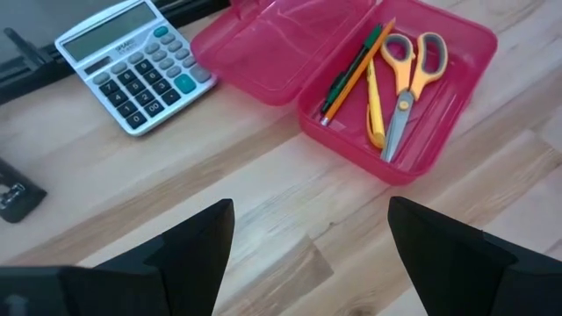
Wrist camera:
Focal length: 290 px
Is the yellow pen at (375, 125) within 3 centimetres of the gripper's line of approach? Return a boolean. false
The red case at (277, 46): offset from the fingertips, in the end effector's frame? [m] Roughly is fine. 0.02 to the left, 0.07 up, 0.27 forward
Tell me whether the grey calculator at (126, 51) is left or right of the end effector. left
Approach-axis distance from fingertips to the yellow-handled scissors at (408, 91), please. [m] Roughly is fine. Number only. 0.23
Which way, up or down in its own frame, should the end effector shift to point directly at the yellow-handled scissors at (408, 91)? up
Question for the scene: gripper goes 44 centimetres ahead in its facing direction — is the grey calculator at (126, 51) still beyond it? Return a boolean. false
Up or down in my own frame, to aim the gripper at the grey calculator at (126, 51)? up
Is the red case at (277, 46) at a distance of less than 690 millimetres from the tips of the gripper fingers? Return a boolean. true
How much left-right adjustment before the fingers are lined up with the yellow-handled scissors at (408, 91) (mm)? 127 to the right
